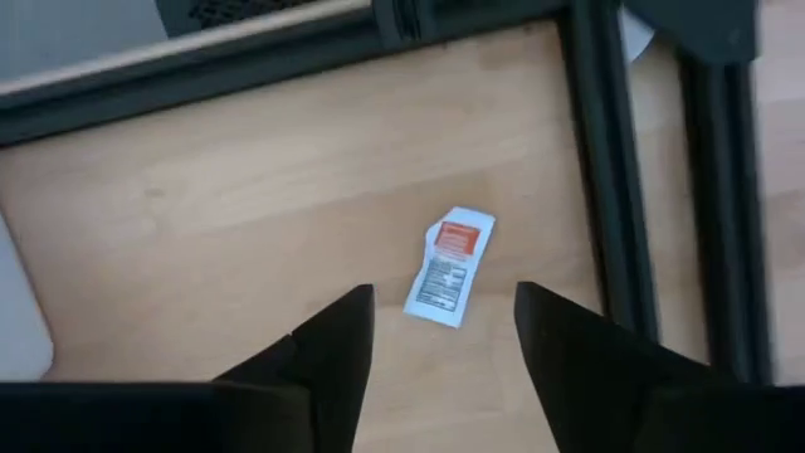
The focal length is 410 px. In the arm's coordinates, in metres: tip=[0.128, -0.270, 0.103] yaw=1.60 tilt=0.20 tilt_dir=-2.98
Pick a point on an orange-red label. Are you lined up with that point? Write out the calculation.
Orange-red label: pixel (457, 238)
Spot straight below the gripper: (430, 232)
Offset right in the image ~ 0.014 m
Offset up in the image ~ -0.003 m
Image right, in the arm's axes = (cos(yaw), sin(yaw)) = (cos(1.60), sin(1.60)) = (-0.029, 1.000)
Image up, in the arm's axes = (-sin(yaw), cos(yaw)) = (-1.000, -0.029)
Move = offset right * image right + offset up * image up = 0.014 * (-0.029, 1.000) + (-0.003) * (-1.000, -0.029) = (0.003, 0.014) m
New position = tip + move = (0.128, -0.270) + (0.003, 0.014) = (0.131, -0.256) m
Length of the move = sqrt(0.003**2 + 0.014**2) = 0.014 m
Lined up (within 0.02 m)? 0.014 < 0.02, so yes
